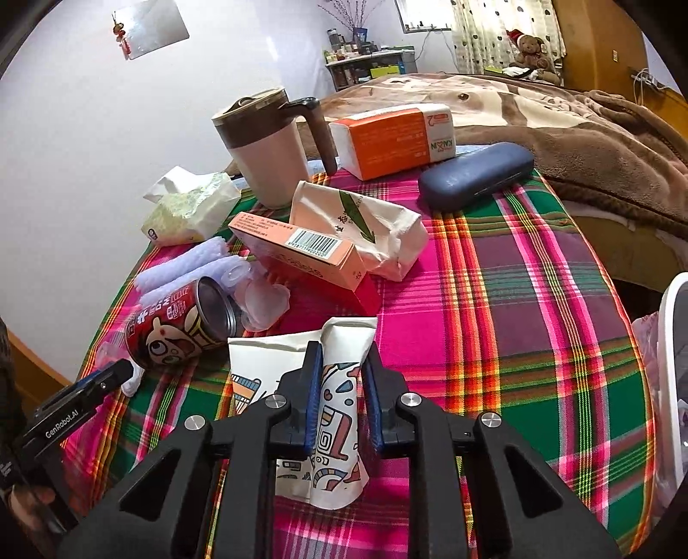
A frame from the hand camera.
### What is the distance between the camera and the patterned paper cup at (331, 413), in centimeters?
9.5 cm

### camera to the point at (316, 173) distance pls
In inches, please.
13.2 in

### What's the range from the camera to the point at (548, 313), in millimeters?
127 mm

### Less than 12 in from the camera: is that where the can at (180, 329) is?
yes

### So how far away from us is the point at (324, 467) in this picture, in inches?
3.4 in

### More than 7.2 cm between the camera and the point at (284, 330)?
yes

